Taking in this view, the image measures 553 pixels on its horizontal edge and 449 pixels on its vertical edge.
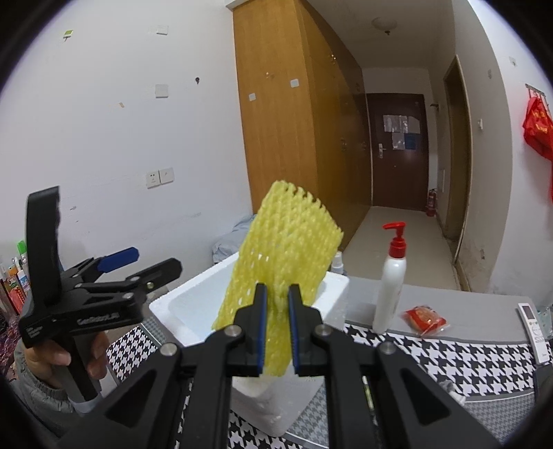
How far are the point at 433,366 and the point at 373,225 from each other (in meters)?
2.769

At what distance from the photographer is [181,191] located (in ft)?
3.835

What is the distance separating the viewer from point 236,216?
161.3 cm

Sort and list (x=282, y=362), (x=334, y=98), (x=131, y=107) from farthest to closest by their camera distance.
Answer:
(x=334, y=98) > (x=131, y=107) > (x=282, y=362)

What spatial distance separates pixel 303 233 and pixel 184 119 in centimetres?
131.8

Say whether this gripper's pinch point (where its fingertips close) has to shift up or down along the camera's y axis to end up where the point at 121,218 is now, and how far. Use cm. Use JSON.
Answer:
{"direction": "up", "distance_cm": 12.0}

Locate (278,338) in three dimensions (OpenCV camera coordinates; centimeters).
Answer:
(0.1, 6.1, 11.4)

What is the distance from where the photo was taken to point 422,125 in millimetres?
2526

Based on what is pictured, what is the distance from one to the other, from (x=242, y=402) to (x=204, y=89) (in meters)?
1.574

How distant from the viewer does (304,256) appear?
124mm

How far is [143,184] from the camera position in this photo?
951 mm

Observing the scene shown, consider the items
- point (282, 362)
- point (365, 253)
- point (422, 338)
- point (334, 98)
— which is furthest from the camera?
point (365, 253)

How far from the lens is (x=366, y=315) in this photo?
37.0 cm

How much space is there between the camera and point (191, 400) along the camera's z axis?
40 mm

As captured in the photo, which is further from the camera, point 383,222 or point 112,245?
point 383,222

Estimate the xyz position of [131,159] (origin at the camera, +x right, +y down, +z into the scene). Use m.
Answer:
(-0.758, -0.394, 0.860)

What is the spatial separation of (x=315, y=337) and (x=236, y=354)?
0.097 ft

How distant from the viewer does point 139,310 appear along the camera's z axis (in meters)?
0.105

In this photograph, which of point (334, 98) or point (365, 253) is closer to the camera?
point (334, 98)

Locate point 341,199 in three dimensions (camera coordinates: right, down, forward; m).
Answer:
(0.609, -0.330, 1.904)

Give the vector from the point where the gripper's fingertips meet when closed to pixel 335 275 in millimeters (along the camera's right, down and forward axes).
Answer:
(69, 12, 116)

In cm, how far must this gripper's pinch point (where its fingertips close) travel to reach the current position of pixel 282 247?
3.2

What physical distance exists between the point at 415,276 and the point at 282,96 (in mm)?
1807

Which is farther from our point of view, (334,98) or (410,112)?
(410,112)

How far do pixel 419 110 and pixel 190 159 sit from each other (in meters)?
3.524

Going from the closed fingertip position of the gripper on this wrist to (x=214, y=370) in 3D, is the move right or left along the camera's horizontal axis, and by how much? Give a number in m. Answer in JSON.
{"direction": "left", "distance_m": 0.020}

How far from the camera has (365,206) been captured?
3079mm
